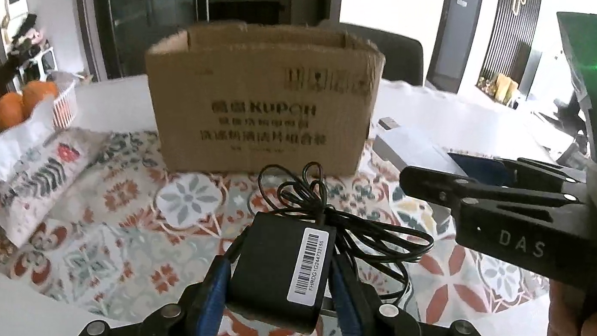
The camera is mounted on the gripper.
Q1. What's the minimum gripper opening that fits around the black power adapter at pixel <278, 283>? Answer in a sentence.
A1. For the black power adapter at pixel <278, 283>, the width is 4 cm.

Q2. If I drew a straight line from the black power adapter at pixel <278, 283> to the brown KUPOH cardboard box at pixel <242, 98>, how long would it be? Answer in a sentence.
A2. The distance separating the black power adapter at pixel <278, 283> and the brown KUPOH cardboard box at pixel <242, 98> is roughly 19 cm.

